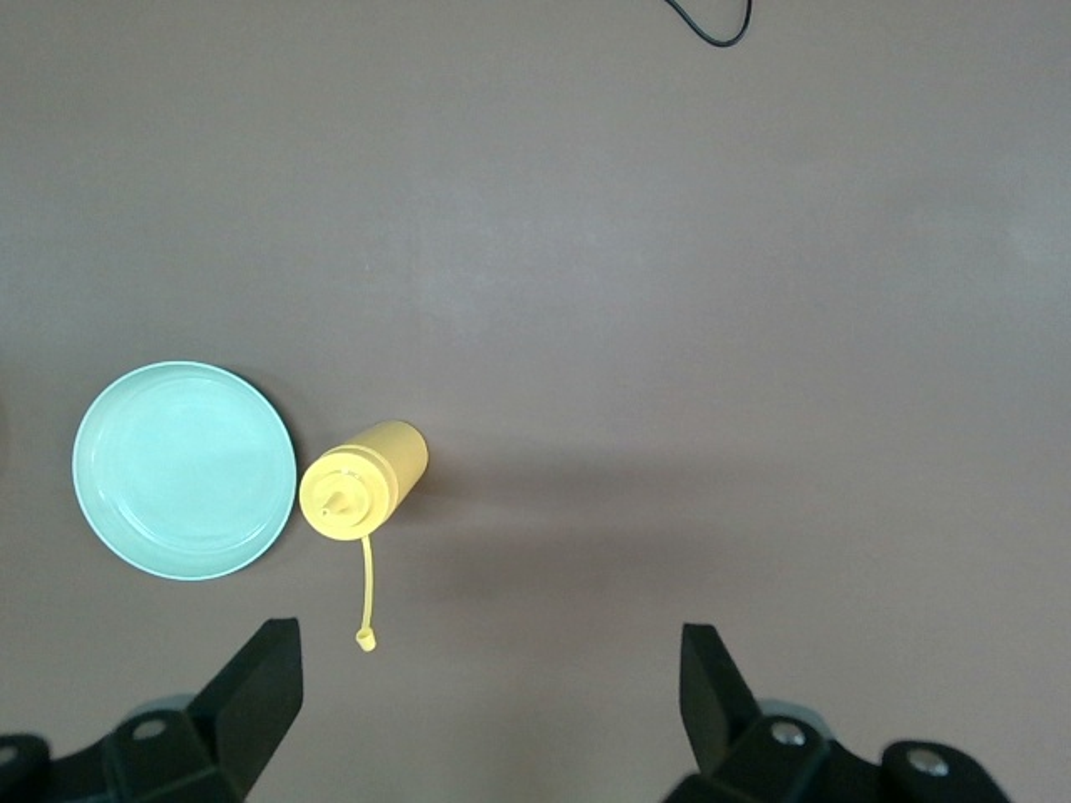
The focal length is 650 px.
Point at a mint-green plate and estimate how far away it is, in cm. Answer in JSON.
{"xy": [184, 464], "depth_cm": 58.9}
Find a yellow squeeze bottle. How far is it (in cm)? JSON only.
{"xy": [358, 480], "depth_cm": 42.5}
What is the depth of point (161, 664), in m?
0.614
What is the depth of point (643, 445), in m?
0.598
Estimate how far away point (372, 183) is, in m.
0.575
